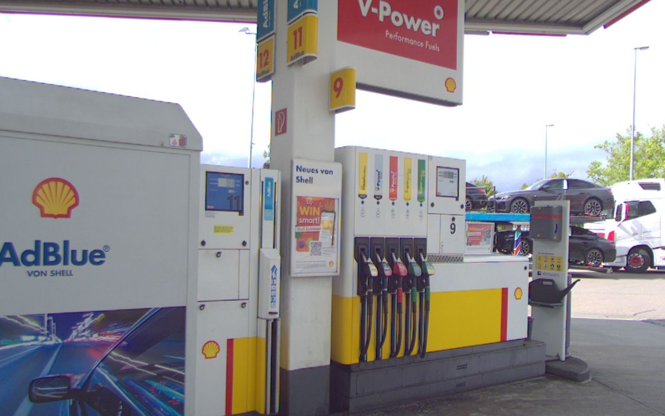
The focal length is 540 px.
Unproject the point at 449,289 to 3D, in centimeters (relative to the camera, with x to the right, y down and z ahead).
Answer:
(108, 73, 508)

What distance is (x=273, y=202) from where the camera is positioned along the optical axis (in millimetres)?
4313

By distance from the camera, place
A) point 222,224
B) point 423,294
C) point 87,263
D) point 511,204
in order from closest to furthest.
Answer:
point 87,263, point 222,224, point 423,294, point 511,204

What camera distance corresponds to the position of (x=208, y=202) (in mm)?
3818

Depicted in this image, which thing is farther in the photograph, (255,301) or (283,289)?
(283,289)

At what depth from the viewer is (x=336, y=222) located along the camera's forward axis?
4.48 metres

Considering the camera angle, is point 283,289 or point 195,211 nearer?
point 195,211

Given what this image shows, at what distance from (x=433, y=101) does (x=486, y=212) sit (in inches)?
628

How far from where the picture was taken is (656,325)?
386 inches

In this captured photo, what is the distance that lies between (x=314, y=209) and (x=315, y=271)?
0.47 m

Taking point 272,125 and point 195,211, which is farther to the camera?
point 272,125

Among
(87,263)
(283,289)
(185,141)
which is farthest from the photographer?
(283,289)

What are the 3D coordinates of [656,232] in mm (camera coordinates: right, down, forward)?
(13765, 986, 23524)

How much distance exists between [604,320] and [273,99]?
27.4ft

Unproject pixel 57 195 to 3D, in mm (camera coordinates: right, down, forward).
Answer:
(-1592, -71, 3107)

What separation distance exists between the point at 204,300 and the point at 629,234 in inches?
942

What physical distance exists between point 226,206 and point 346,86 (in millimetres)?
1263

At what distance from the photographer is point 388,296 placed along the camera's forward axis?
15.4 feet

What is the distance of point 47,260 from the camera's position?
10.1 feet

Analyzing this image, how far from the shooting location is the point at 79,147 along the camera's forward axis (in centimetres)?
318

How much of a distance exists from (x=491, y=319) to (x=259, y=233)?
8.85ft

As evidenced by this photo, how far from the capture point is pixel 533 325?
6.39m

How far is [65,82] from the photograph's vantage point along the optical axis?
3119mm
